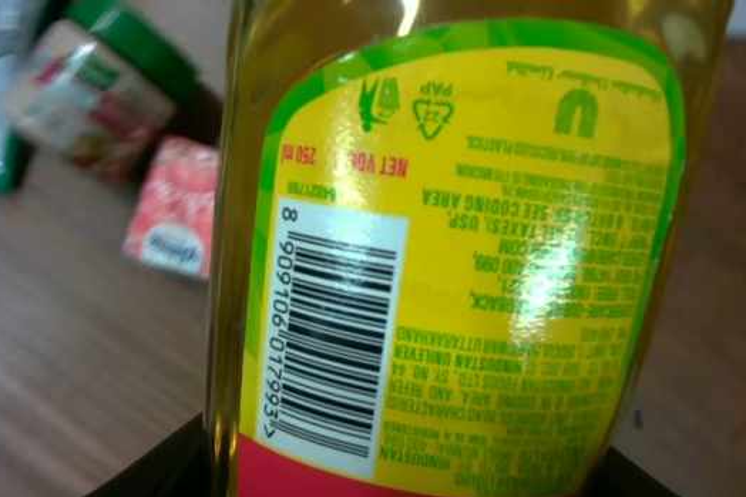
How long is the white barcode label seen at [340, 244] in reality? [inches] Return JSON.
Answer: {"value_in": 1.3}
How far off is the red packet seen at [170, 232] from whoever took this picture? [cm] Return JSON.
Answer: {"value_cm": 26.2}
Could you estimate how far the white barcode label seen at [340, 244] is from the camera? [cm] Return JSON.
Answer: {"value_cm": 5.4}
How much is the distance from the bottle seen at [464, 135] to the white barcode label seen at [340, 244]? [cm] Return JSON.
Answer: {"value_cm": 1.9}
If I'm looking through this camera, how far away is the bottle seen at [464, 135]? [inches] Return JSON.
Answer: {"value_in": 2.0}
